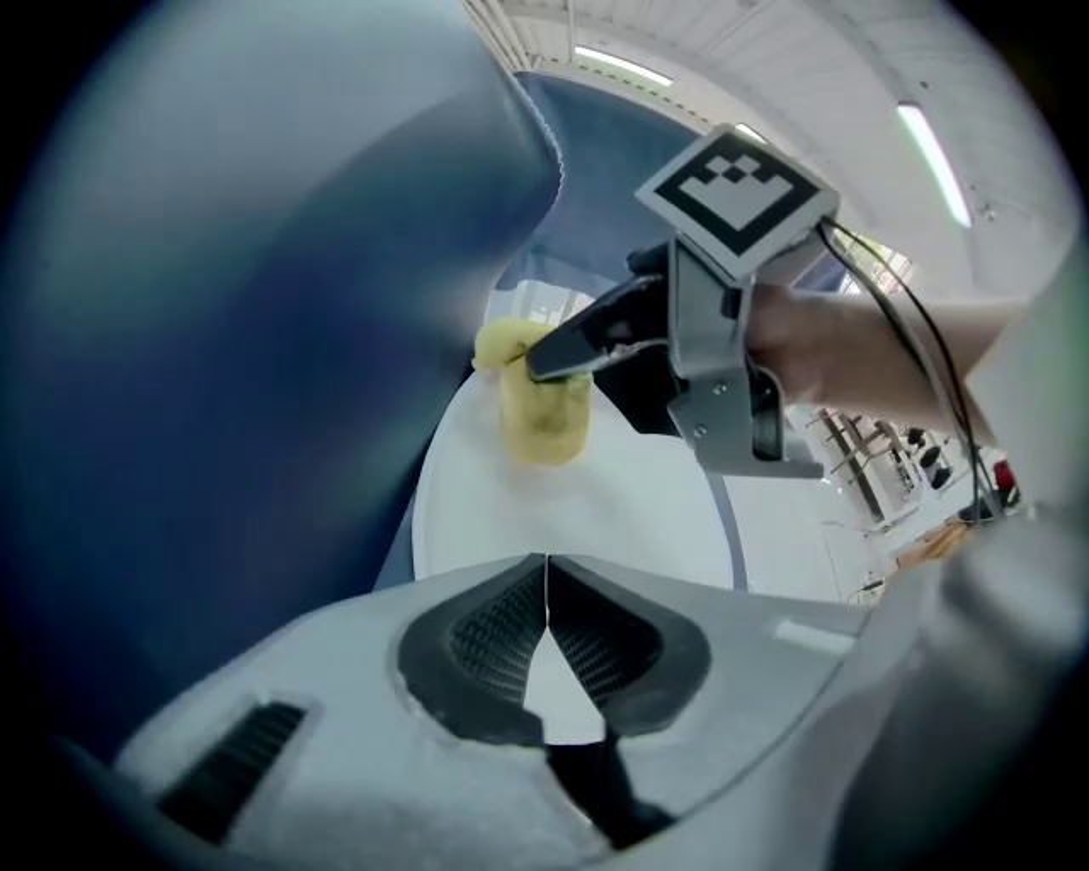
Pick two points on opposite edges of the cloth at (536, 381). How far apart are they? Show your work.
True size ≈ 11.7 cm
Endpoints: (512, 317), (568, 463)
Size in pixels = √((568 - 512)² + (463 - 317)²) = 156 px
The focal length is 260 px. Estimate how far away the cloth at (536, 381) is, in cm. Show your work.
Depth = focal length · true size / size in pixels = 260 · 11.7 / 156 = 19.5 cm
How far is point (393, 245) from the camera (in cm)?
10.6
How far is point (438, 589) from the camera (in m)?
0.07
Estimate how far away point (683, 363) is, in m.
0.09
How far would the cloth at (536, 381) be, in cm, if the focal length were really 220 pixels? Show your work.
Depth = focal length · true size / size in pixels = 220 · 11.7 / 156 = 16.5 cm
